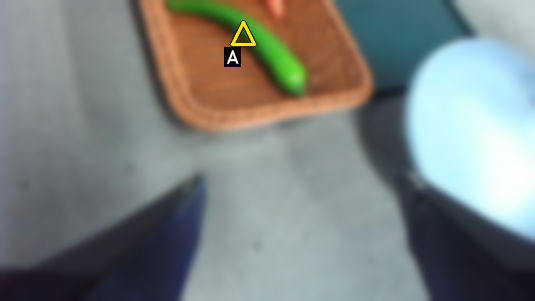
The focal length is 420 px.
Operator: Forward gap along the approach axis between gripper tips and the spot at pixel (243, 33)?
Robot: approximately 12.1 inches
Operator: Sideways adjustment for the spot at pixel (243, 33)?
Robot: left by 2.4 inches
